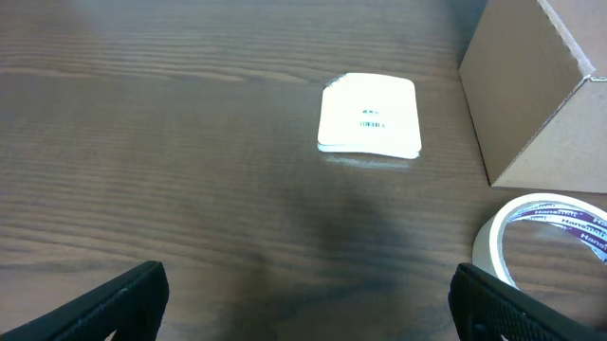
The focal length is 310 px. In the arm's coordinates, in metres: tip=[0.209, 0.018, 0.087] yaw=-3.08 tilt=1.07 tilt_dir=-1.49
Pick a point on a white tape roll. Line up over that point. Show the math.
White tape roll: pixel (557, 209)
Going straight down, the gripper lands at: (308, 328)
Error right in the picture: about 0.156 m
Error up in the picture: about 0.065 m
Picture right, in the arm's axes = (cos(yaw), sin(yaw)) = (cos(-3.08), sin(-3.08)) = (-0.998, -0.062)
Picture up, in the arm's axes = (-sin(yaw), cos(yaw)) = (0.062, -0.998)
Move = error right * picture right + error up * picture up = 0.156 * (-0.998, -0.062) + 0.065 * (0.062, -0.998) = (-0.152, -0.075) m
New position = tip + move = (0.209, 0.018) + (-0.152, -0.075) = (0.057, -0.057) m
Distance to move = sqrt((-0.152)^2 + (-0.075)^2) = 0.169 m
Already lined up (within 0.02 m)? 0.169 >= 0.02, so no
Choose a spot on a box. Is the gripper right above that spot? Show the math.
Box: pixel (534, 66)
Going straight down, the gripper lands at: (308, 328)
Error right in the picture: about 0.133 m
Error up in the picture: about 0.127 m
Picture right, in the arm's axes = (cos(yaw), sin(yaw)) = (cos(-3.08), sin(-3.08)) = (-0.998, -0.062)
Picture up, in the arm's axes = (-sin(yaw), cos(yaw)) = (0.062, -0.998)
Move = error right * picture right + error up * picture up = 0.133 * (-0.998, -0.062) + 0.127 * (0.062, -0.998) = (-0.125, -0.135) m
New position = tip + move = (0.209, 0.018) + (-0.125, -0.135) = (0.084, -0.117) m
Distance to move = sqrt((-0.125)^2 + (-0.135)^2) = 0.184 m
Lined up (within 0.02 m)? 0.184 >= 0.02, so no
